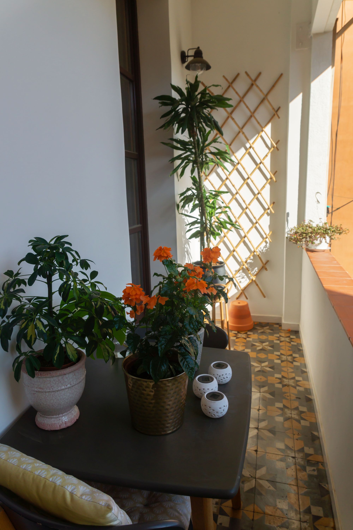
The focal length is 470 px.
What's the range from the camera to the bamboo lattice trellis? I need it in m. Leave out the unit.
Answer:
3.50
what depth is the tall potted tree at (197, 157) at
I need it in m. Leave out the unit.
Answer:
2.91
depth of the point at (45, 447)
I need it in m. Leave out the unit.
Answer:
1.20
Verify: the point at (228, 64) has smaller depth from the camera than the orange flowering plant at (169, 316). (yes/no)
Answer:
no
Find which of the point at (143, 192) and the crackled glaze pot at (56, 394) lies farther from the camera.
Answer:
point at (143, 192)
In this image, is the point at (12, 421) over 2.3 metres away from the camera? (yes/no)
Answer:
no
